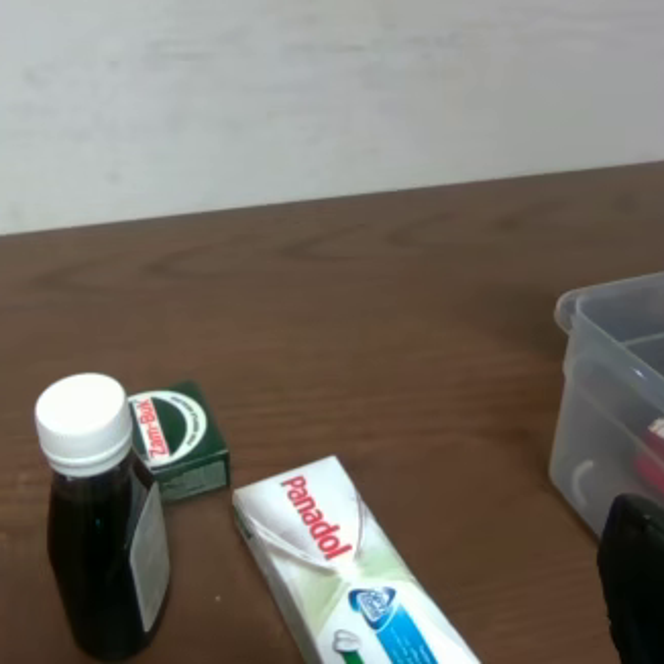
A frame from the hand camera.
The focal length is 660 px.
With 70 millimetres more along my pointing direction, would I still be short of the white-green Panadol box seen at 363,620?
yes
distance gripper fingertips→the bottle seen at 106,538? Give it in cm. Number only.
14.3
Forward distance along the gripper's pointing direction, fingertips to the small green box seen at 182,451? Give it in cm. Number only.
17.9
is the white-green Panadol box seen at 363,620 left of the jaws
no
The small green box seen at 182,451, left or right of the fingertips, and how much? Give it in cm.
4.2 left
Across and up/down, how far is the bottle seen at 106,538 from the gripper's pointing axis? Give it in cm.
5.4 left, 9.6 down
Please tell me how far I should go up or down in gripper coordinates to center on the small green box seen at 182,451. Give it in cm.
13.0 down
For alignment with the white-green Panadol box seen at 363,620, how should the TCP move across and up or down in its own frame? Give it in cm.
3.2 right, 13.0 down
